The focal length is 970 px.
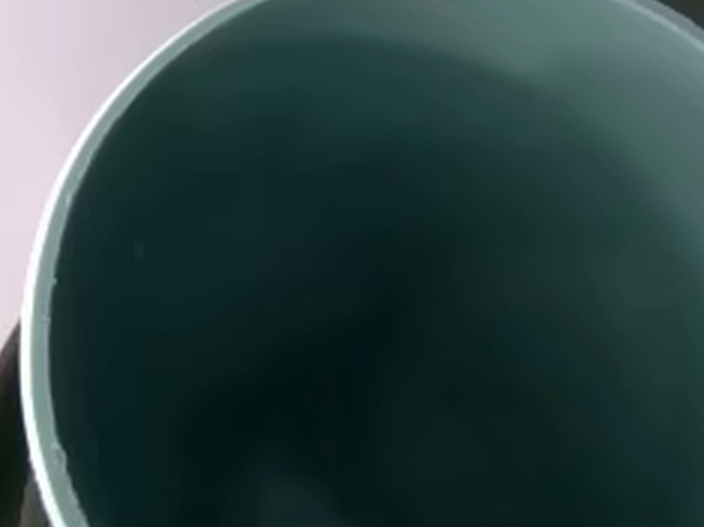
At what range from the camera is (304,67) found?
0.310 feet

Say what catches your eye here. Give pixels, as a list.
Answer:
- teal-green cup (459, 366)

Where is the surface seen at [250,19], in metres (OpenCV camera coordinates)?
(-0.009, -0.021, 0.087)

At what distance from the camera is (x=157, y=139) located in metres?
0.088

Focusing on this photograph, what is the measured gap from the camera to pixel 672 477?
11.2cm

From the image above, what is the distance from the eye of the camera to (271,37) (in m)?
0.090

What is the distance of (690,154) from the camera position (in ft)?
0.304

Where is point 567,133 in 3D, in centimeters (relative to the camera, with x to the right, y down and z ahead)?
(2.2, -1.3, 10.1)

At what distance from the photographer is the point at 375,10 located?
9.1 centimetres

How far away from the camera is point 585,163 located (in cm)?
10.3

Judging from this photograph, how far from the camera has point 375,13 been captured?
9.2cm
